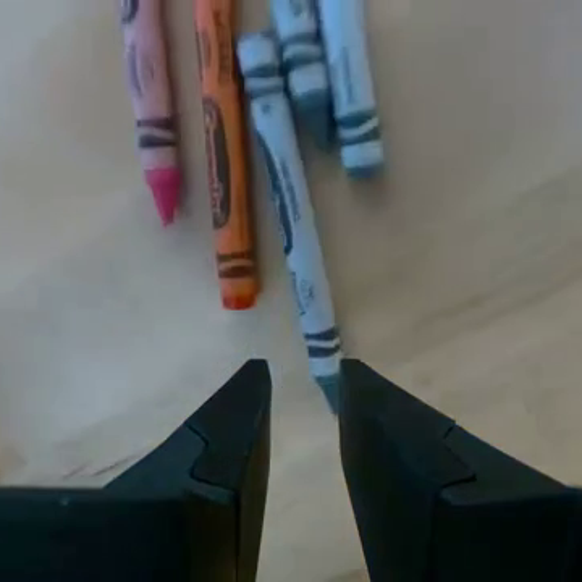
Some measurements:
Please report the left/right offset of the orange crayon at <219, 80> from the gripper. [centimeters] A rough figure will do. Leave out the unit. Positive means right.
-2
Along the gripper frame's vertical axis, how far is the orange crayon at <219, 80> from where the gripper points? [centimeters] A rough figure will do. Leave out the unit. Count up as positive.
6
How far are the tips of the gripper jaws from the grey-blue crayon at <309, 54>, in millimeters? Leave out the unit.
68
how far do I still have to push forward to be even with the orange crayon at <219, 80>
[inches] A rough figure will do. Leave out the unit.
1
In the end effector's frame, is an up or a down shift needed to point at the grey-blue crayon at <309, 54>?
up
